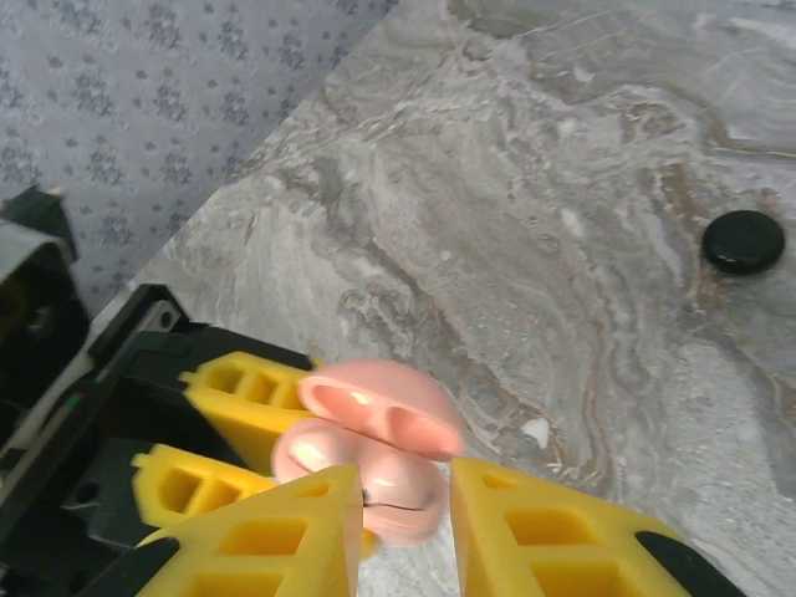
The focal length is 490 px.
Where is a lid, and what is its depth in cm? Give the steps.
Location: (379, 398)
Edges: (313, 372), (459, 429)
Size in the image = √((459 − 313)² + (429 − 372)²) = 157 px
Actual size ≈ 4.0 cm
Distance = focal length × actual size / size in the image = 490 × 4.0 / 157 = 12.5 cm
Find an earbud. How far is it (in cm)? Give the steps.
Location: (321, 448)
Edges: (291, 456), (351, 441)
Size in the image = √((351 − 291)² + (456 − 441)²) = 62 px
Actual size ≈ 1.6 cm
Distance = focal length × actual size / size in the image = 490 × 1.6 / 62 = 12.6 cm
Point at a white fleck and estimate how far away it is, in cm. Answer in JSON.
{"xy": [537, 428], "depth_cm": 34.8}
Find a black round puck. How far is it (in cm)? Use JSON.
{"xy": [741, 241], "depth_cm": 33.2}
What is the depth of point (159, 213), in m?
0.68
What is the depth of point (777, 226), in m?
0.33
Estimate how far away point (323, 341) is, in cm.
46.2
